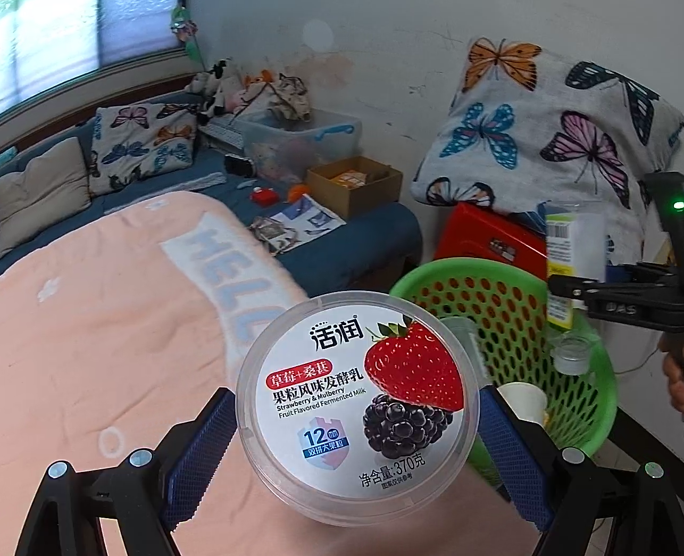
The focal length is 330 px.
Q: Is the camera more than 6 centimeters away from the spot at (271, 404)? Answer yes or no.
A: yes
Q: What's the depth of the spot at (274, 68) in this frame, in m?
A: 1.336 meters
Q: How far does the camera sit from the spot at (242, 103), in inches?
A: 55.3 inches
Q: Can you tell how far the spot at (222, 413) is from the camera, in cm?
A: 9.9 centimeters
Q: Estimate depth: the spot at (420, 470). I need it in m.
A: 0.092 meters
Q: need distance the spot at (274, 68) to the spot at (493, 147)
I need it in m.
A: 1.211 meters
